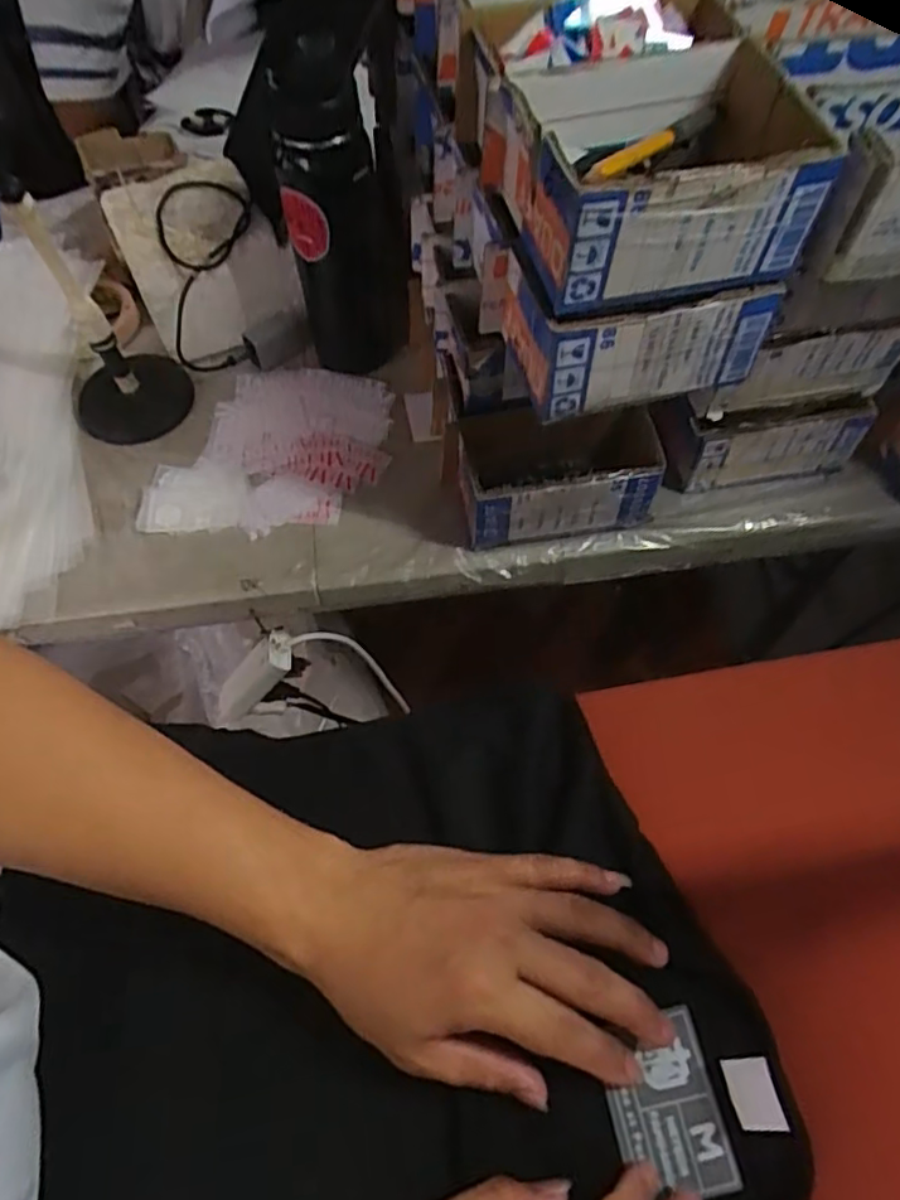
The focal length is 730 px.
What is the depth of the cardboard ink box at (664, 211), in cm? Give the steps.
Edges: (501, 163), (842, 163)
Actual size ~ 19.7 cm
Apparent size = 842 - 501 = 341 px
Depth = focal length * actual size / apparent size = 730 * 19.7 / 341 = 42.2 cm
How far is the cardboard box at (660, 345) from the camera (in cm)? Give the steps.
Edges: (502, 329), (756, 359)
Actual size ~ 16.7 cm
Apparent size = sqrt((756 - 502)**2 + (359 - 329)**2) = 256 px
Depth = focal length * actual size / apparent size = 730 * 16.7 / 256 = 47.6 cm
